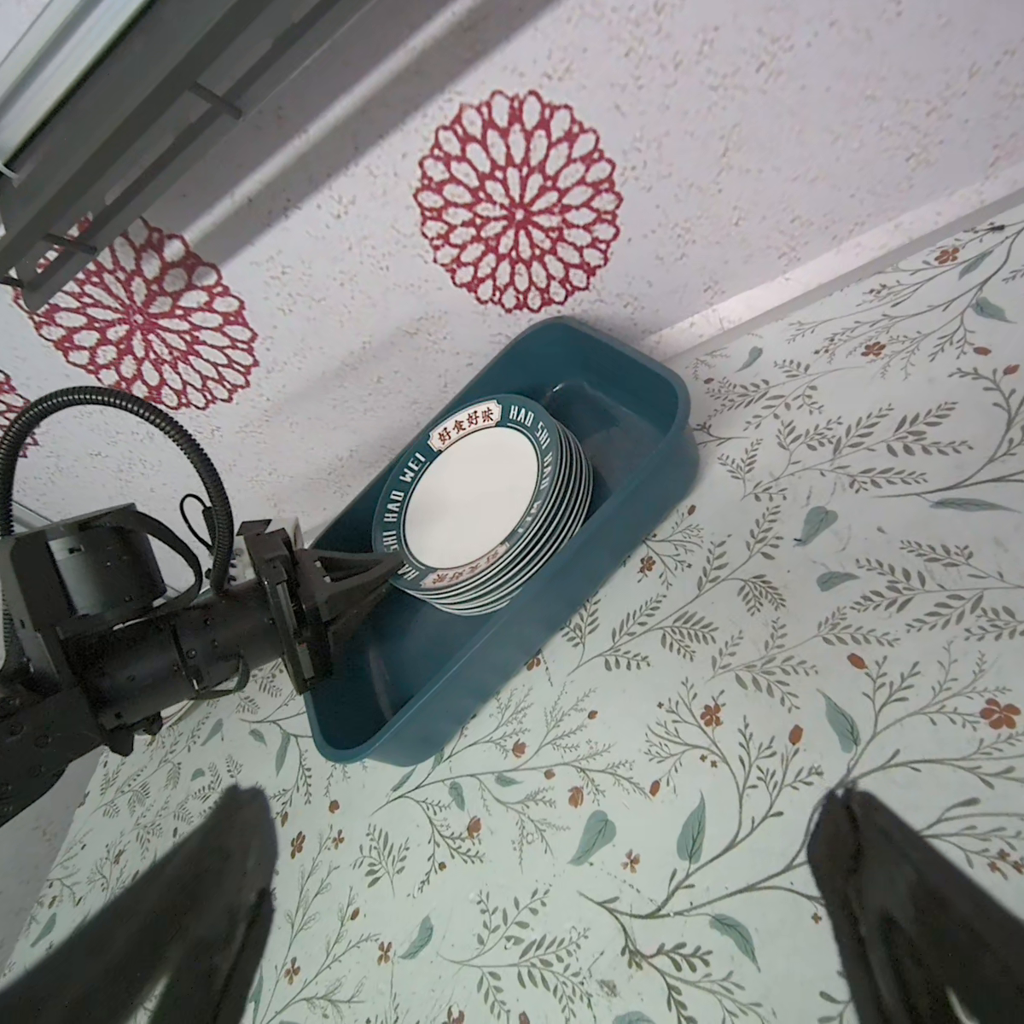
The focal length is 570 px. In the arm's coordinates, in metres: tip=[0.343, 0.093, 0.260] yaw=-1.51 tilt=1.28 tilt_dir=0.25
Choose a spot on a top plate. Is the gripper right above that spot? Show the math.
Top plate: at (471, 497)
Going straight down, the gripper lands at: (856, 976)
Error right in the picture: about -0.190 m
Error up in the picture: about 0.309 m
Picture right, in the arm's axes = (cos(yaw), sin(yaw)) = (cos(-1.51), sin(-1.51)) = (0.061, -0.998)
Picture up, in the arm's axes = (-sin(yaw), cos(yaw)) = (0.998, 0.061)
Move = error right * picture right + error up * picture up = -0.190 * (0.061, -0.998) + 0.309 * (0.998, 0.061) = (0.297, 0.208) m
New position = tip + move = (0.343, 0.093) + (0.297, 0.208) = (0.640, 0.301) m
Distance to move = sqrt(0.297^2 + 0.208^2) = 0.363 m
Lined up (within 0.02 m)? 0.363 >= 0.02, so no
